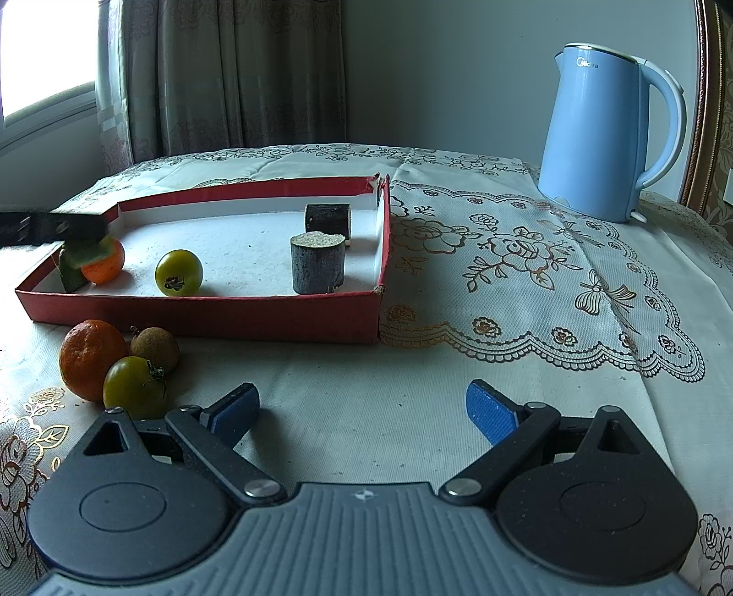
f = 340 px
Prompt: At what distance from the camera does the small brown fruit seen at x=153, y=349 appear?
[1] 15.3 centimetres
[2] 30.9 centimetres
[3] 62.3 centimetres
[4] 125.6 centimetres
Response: 1

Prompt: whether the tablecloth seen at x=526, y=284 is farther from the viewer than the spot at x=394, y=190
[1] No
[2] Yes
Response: 1

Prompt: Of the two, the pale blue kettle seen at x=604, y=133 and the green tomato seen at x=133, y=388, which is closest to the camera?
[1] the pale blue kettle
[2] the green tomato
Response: 2

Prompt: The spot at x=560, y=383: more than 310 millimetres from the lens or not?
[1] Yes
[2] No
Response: 2

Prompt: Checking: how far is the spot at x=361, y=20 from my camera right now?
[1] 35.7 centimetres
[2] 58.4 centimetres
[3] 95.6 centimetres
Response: 3

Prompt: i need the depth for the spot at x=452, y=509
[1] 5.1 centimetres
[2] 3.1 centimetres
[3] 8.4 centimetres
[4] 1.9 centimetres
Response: 1

